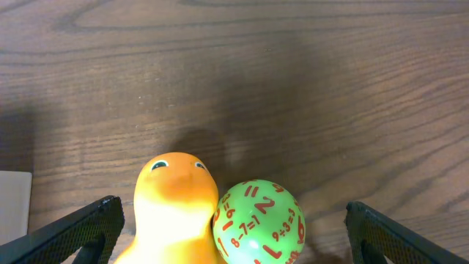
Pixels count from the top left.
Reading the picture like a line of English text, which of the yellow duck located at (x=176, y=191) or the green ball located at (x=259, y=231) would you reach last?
the green ball
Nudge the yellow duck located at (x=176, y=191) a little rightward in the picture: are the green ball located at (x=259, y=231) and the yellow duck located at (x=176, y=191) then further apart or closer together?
closer together
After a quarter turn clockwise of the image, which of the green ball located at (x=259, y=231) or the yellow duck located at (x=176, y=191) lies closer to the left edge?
the green ball
